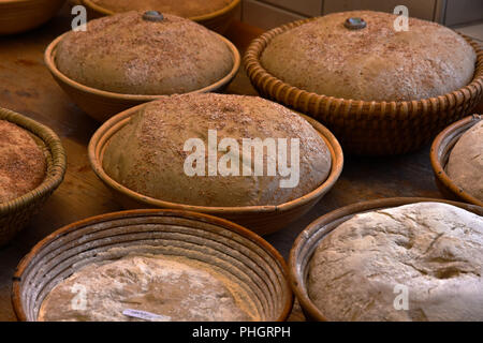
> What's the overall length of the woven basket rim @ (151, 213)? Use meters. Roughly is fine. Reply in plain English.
In real life, the woven basket rim @ (151, 213) is about 0.22 m long.
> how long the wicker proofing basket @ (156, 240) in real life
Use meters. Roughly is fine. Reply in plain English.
The longest measurement of the wicker proofing basket @ (156, 240) is around 0.23 m.
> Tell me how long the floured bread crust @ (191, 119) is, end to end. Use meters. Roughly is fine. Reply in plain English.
The length of the floured bread crust @ (191, 119) is about 0.22 m.
